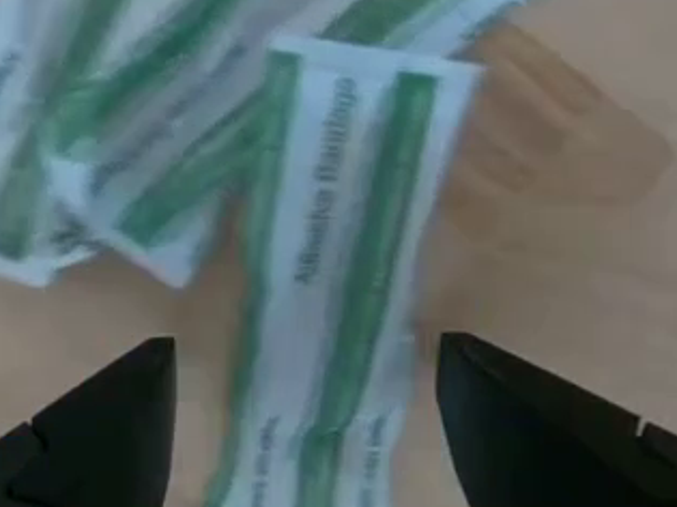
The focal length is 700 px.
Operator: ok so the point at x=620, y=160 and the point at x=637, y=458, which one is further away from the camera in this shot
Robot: the point at x=620, y=160
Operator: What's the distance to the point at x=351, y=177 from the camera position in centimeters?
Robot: 10 cm
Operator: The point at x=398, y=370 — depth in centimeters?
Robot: 11 cm
